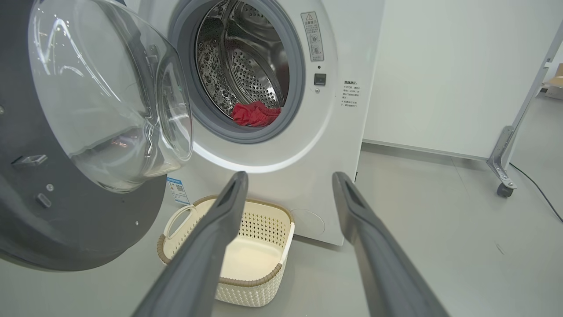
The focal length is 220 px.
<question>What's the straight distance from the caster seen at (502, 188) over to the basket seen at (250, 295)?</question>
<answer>0.960 meters</answer>
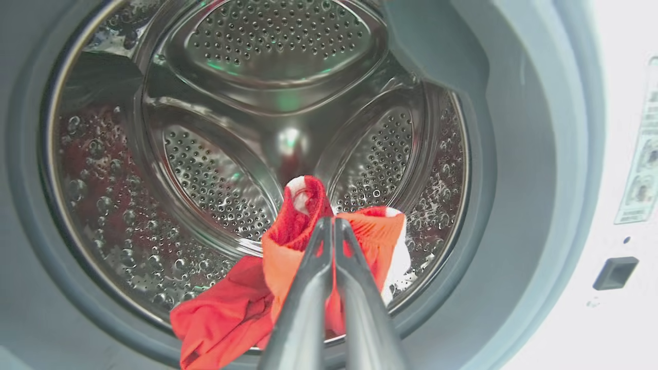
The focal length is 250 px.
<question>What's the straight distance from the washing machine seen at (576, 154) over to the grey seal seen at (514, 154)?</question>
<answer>0.021 meters</answer>
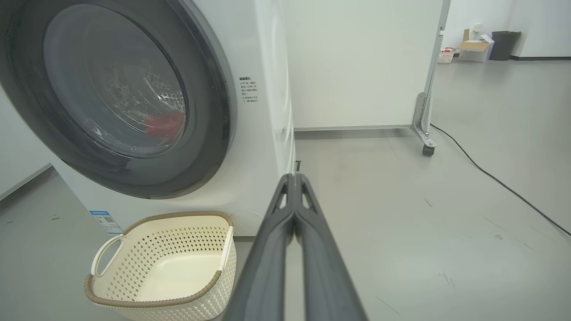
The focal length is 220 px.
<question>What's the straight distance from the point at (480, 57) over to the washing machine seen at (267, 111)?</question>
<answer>2.985 meters</answer>
